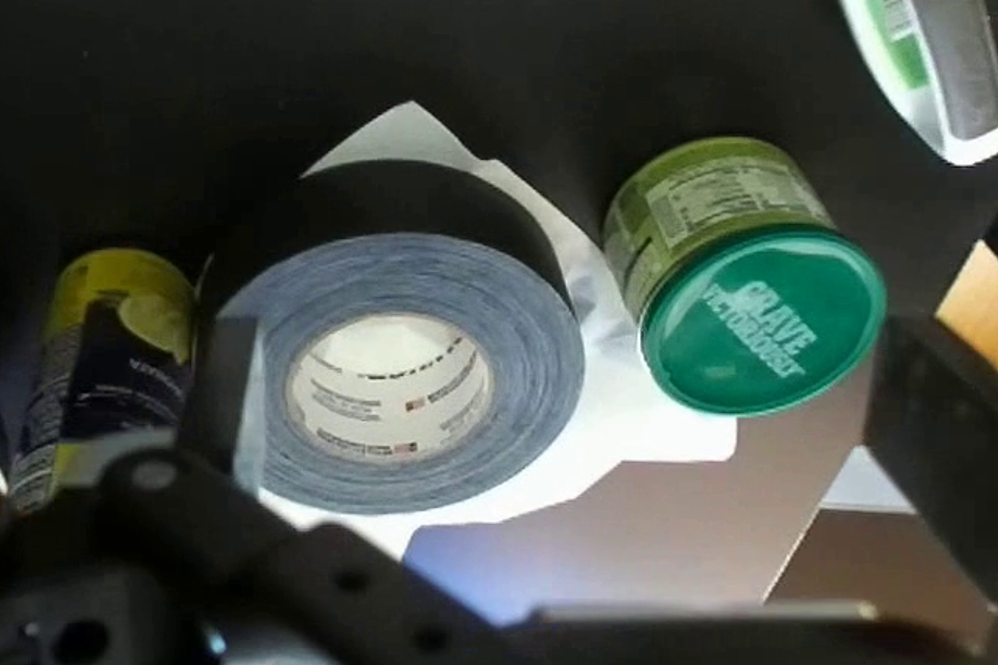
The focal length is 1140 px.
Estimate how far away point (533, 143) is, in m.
0.431
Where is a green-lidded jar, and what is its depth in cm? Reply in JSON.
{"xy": [750, 285], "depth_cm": 38.7}
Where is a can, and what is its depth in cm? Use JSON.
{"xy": [108, 404], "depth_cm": 38.1}
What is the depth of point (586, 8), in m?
0.397
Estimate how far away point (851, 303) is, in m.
0.394
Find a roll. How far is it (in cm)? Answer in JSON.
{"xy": [390, 269], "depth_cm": 40.7}
